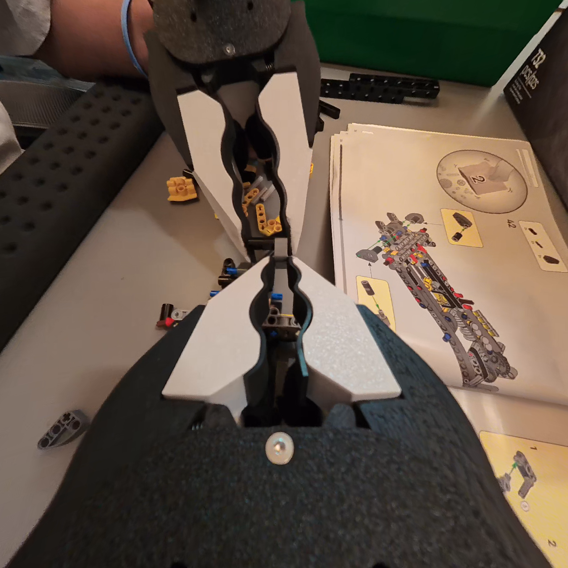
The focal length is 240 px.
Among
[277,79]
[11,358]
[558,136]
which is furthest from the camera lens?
[558,136]

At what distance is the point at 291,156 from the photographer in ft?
0.467

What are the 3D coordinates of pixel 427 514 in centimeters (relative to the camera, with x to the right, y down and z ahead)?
(2.5, 4.0, 4.1)

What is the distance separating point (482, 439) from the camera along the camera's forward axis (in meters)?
0.146

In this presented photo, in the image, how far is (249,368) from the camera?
71mm

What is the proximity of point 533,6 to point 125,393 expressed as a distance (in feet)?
1.464

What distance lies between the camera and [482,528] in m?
0.040

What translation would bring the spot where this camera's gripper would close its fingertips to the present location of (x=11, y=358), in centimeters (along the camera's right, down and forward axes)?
(-19.5, 6.9, 1.9)

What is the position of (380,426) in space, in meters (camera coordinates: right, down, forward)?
(0.023, 0.034, 0.057)

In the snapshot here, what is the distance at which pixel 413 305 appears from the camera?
0.164m

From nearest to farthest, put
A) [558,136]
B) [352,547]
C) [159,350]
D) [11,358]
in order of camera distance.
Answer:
[352,547]
[159,350]
[11,358]
[558,136]

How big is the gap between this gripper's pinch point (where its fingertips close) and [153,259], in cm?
12.3

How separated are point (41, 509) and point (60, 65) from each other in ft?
1.386

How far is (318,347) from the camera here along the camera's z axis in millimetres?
77

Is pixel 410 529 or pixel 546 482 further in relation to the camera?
pixel 546 482

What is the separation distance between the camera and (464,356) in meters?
0.148

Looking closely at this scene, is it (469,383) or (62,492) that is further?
(469,383)

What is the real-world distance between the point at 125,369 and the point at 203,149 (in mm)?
156

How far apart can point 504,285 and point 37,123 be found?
21.41 inches

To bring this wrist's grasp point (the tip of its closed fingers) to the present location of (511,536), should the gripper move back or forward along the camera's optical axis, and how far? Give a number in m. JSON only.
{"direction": "back", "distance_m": 0.111}

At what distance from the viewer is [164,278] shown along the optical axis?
197 mm

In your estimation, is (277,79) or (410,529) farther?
(277,79)

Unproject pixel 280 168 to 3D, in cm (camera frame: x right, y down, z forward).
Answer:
(-0.2, -6.9, 14.3)

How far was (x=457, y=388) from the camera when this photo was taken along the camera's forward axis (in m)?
0.159

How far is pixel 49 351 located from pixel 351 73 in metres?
0.411

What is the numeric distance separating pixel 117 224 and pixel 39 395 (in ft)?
0.471

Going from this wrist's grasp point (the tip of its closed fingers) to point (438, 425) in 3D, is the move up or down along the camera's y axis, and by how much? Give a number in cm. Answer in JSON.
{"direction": "down", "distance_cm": 4.9}
